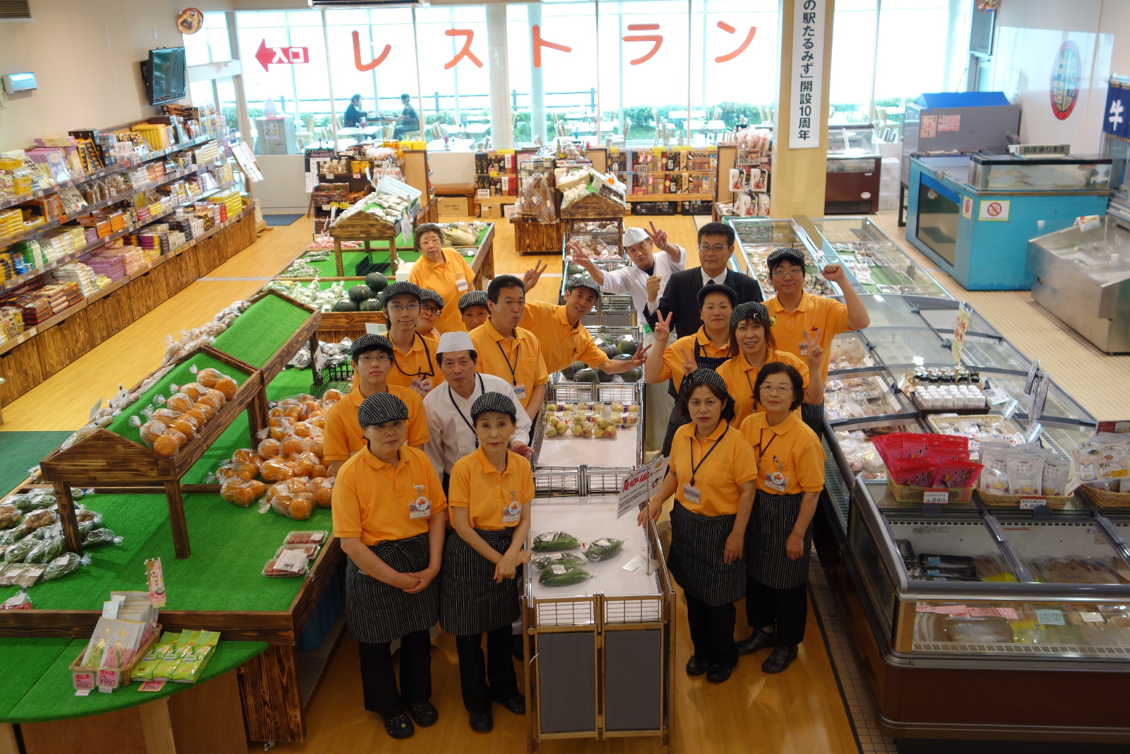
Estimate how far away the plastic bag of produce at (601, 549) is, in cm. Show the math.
Edge pixels: (584, 556), (624, 540)
Real size ≈ 19.4 cm
Apparent size = √((624 − 584)² + (556 − 540)²) = 43 px
Focal length ≈ 910 px
Depth = focal length × real size ÷ apparent size = 910 × 19.4 ÷ 43 = 410.6 cm
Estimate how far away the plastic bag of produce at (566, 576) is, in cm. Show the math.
Edge pixels: (540, 576), (593, 575)
Real size ≈ 23.0 cm
Apparent size = √((593 − 540)² + (576 − 575)²) = 53 px
Depth = focal length × real size ÷ apparent size = 910 × 23.0 ÷ 53 = 394.9 cm
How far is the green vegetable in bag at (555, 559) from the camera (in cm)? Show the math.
Edge pixels: (531, 561), (585, 561)
Real size ≈ 24.2 cm
Apparent size = 585 − 531 = 54 px
Depth = focal length × real size ÷ apparent size = 910 × 24.2 ÷ 54 = 407.8 cm
